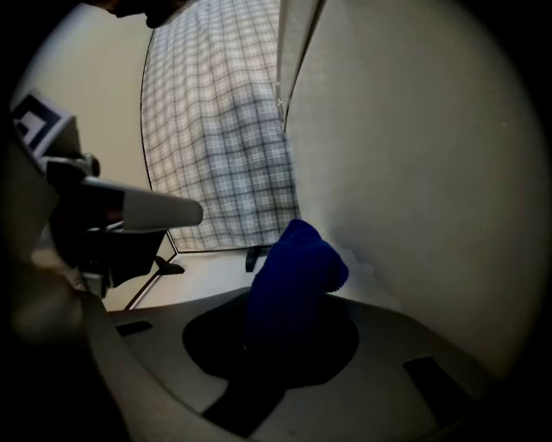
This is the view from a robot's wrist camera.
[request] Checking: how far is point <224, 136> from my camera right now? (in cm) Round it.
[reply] 41
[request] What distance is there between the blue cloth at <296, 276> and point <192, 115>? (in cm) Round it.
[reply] 63
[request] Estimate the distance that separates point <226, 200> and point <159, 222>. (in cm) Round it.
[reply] 41
